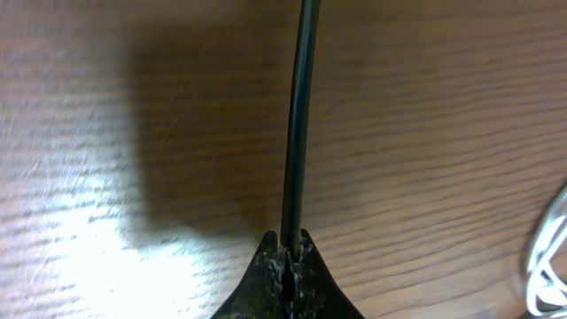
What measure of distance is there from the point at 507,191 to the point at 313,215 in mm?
96

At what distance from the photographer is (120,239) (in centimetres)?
9.0

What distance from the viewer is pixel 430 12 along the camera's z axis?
94 millimetres

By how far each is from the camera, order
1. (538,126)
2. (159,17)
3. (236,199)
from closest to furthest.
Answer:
(159,17) < (236,199) < (538,126)

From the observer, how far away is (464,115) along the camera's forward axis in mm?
111

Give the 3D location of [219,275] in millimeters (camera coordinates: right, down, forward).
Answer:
(-22, 42, 104)

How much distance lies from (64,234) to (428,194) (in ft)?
0.43

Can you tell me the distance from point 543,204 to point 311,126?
0.439 ft

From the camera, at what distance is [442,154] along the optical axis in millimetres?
114

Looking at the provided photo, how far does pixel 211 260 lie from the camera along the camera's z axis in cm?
10.1

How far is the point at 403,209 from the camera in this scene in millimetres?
118

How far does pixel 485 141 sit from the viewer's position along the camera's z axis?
11.8 cm

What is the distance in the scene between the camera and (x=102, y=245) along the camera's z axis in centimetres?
8.9

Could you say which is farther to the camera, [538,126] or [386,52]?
[538,126]

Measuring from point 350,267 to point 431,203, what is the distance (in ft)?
0.14

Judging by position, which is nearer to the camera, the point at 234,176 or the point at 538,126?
the point at 234,176

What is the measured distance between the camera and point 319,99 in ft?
0.31

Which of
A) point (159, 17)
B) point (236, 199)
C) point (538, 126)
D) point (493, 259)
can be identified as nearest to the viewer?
point (159, 17)

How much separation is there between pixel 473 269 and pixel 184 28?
16.7cm

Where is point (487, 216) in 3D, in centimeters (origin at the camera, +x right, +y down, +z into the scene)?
(9.7, 2.7, 13.4)

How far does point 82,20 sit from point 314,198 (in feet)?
0.28

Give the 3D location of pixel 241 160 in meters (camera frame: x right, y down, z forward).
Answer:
(-0.013, 0.001, 0.092)

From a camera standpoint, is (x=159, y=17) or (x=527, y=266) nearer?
(x=159, y=17)
